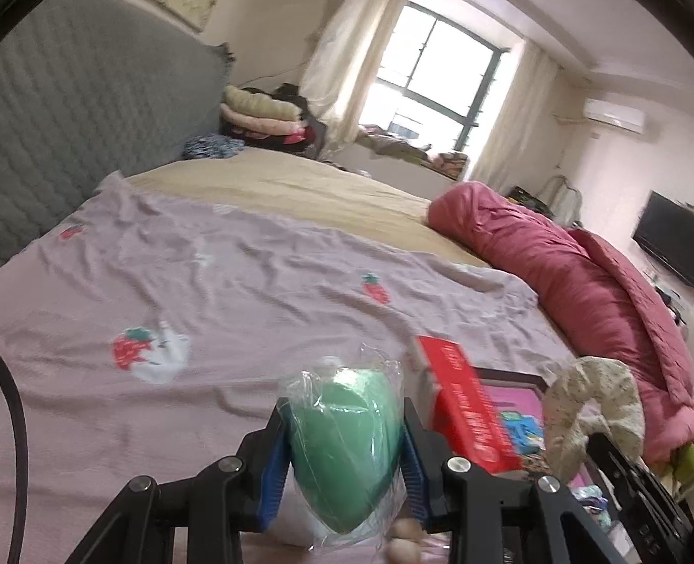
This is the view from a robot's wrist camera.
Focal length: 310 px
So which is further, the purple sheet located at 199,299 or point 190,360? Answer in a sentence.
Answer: From the camera's viewpoint, the farther of the purple sheet located at 199,299 and point 190,360 is the purple sheet located at 199,299.
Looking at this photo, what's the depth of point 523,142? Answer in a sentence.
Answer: The camera sees point 523,142 at a depth of 2.725 m.
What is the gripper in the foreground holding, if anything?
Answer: A green object in clear plastic.
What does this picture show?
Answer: It shows a robot-style gripper with a plastic-wrapped green object over a bed in a bedroom.
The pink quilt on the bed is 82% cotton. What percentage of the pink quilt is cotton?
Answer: The pink quilt is 82% cotton.
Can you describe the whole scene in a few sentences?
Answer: A black gripper is working over a bed covered with a pale mauve sheet printed with strawberries, in a bright bedroom. A red box, an open container of assorted items and a bunched-up pink quilt are on the right, with a padded grey headboard on the left. Folded clothes, a curtained window, an air conditioner and a wall-mounted screen are in the background.
